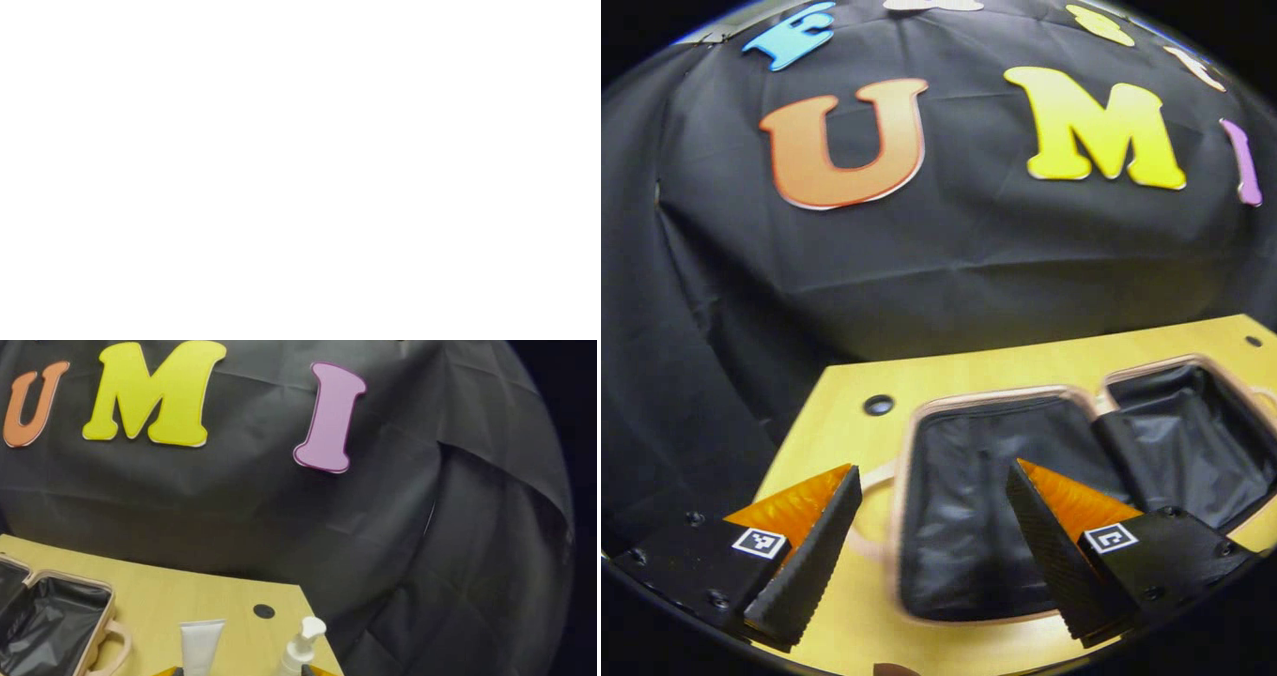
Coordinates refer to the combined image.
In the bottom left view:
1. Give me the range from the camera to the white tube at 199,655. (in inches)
About 11.8 inches.
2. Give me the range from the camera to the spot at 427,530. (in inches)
About 36.8 inches.
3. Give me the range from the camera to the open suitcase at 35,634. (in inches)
About 10.9 inches.
